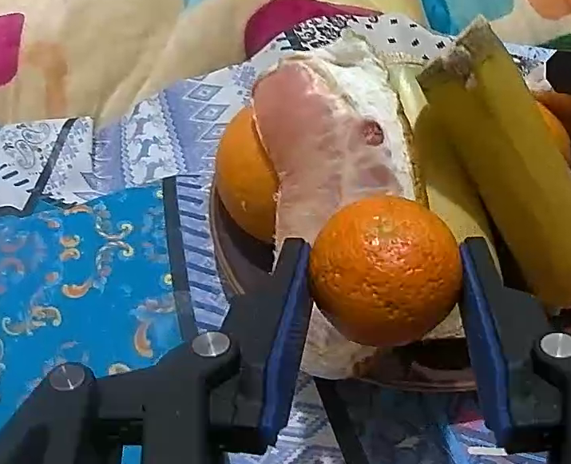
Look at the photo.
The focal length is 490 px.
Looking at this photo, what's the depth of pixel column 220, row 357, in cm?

about 8.2 cm

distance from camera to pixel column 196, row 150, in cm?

about 35.1 cm

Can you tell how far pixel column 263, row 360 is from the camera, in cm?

about 8.4 cm

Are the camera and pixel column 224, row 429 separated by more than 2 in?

yes

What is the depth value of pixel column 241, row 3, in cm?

about 36.8 cm

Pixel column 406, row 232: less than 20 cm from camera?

yes

